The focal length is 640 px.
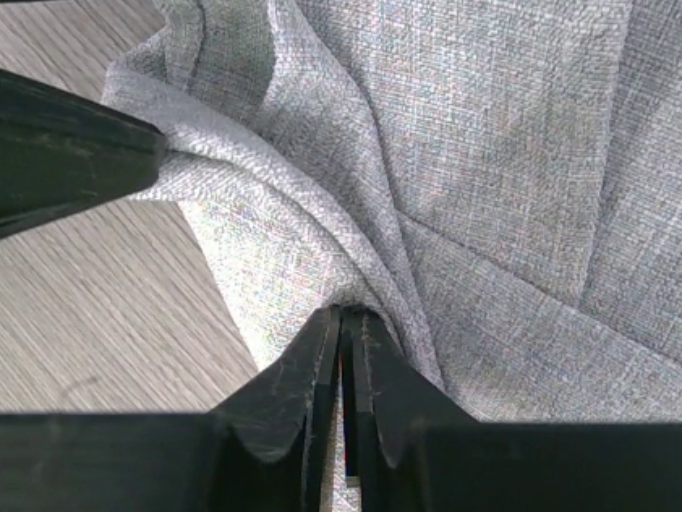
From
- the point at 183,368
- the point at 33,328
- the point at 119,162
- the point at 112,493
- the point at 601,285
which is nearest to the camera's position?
the point at 112,493

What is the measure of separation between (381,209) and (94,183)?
5.8cm

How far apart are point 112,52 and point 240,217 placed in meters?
0.067

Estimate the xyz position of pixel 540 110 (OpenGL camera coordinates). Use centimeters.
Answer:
(3.9, 2.8, -12.3)

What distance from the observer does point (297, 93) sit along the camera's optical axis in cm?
13.2

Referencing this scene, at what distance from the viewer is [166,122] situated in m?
0.126

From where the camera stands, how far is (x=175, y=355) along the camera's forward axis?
18.6 cm

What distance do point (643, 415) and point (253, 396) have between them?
8.6 cm

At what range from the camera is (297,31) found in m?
0.127

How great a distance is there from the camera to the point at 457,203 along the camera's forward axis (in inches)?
5.29

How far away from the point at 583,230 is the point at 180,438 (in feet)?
0.354

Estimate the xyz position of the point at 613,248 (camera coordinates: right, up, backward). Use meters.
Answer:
(0.055, 0.001, -0.127)

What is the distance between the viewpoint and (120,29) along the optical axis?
6.45 inches

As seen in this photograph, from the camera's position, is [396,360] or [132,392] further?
[132,392]

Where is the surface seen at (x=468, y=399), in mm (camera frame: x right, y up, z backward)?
(29, -32, -142)

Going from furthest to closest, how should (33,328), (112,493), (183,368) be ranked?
(33,328), (183,368), (112,493)

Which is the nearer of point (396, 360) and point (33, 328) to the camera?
point (396, 360)

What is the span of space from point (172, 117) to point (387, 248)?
52mm

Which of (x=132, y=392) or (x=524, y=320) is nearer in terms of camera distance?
(x=524, y=320)

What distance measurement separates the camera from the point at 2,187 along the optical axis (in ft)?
0.319

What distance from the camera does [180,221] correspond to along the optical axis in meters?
0.172

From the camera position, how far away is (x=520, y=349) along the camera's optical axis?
0.446 ft

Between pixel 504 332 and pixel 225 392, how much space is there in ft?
0.279
